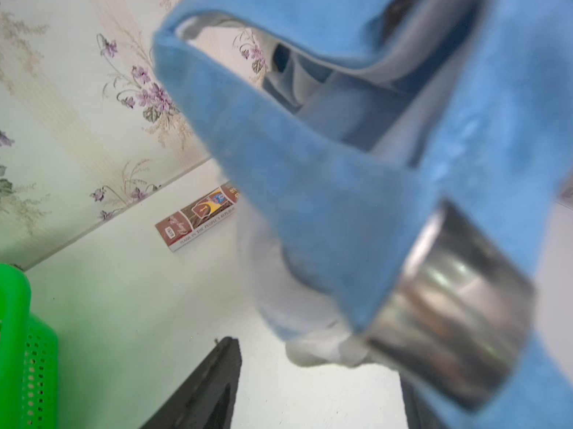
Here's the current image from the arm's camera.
the green basket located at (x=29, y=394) in-plane gripper correction (m) ... 0.266 left / 0.157 down
axial distance tip to the green basket (m) ... 0.065
